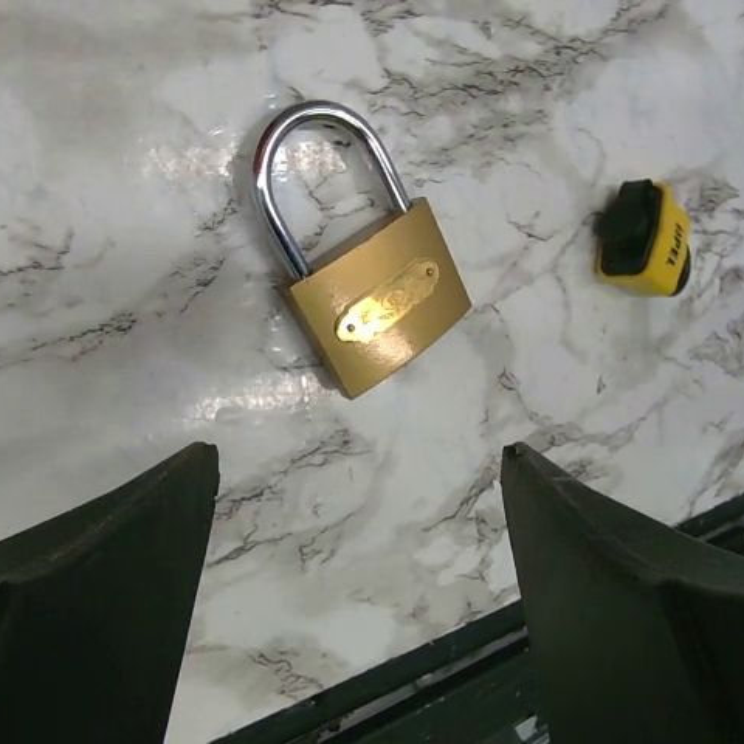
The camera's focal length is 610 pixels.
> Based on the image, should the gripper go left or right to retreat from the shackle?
right
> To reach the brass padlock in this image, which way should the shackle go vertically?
down
